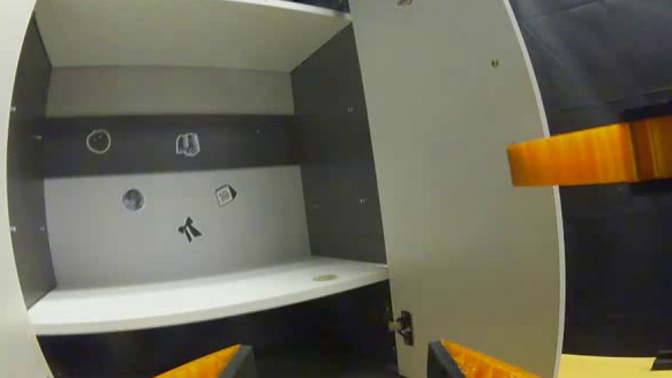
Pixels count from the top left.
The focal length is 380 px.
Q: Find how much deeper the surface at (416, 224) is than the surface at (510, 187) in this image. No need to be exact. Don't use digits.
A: one hundred thirty millimetres
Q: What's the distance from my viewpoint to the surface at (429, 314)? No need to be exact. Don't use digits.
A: four hundred sixty-eight millimetres
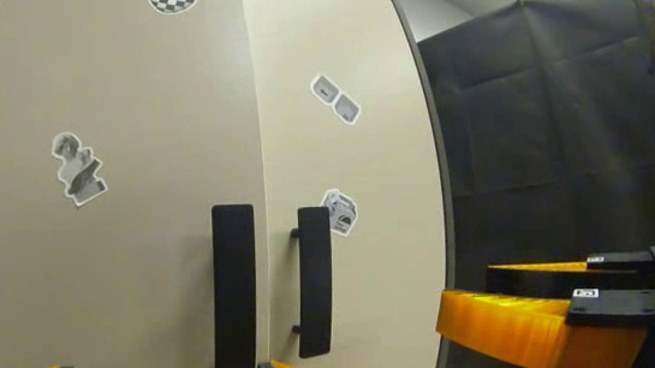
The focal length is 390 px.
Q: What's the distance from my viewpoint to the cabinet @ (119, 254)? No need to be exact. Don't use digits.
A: two hundred sixty-two millimetres
